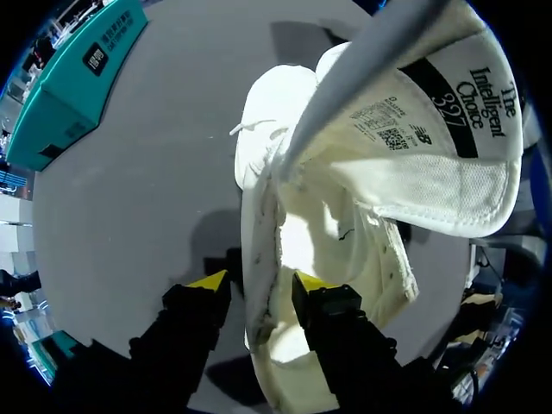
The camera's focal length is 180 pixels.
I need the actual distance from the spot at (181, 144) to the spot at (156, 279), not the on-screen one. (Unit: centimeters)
14.7 cm or so.

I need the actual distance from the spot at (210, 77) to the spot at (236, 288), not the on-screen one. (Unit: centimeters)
24.7 cm or so.

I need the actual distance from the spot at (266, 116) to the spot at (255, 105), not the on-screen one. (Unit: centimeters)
1.9 cm or so.

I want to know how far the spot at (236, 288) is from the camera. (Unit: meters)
Close to 0.160 m.

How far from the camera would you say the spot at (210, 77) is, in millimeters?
About 180 mm from the camera.

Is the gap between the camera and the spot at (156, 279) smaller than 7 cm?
no

